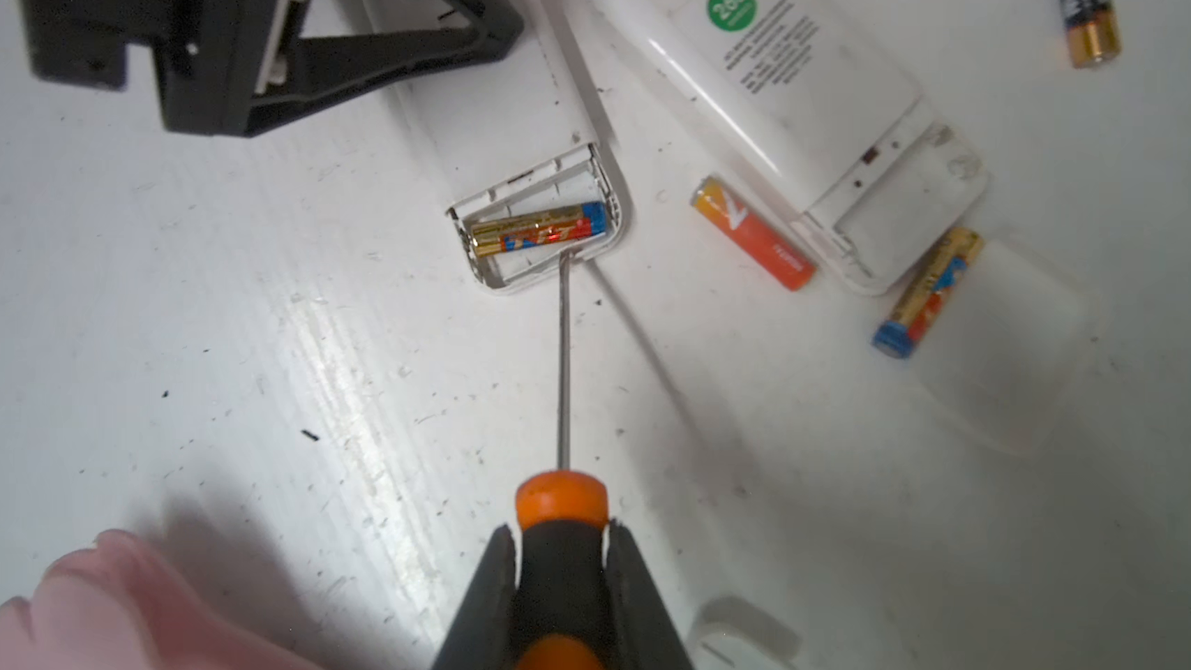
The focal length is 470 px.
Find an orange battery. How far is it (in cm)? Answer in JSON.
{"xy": [751, 231], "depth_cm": 14.5}
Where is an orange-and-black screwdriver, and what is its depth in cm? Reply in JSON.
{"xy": [561, 594], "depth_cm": 7.2}
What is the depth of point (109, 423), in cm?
16.0
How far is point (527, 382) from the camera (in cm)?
15.4
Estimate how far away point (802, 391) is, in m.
0.149
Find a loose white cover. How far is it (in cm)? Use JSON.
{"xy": [748, 641], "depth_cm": 14.2}
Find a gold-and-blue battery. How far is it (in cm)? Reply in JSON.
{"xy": [925, 294], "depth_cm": 14.2}
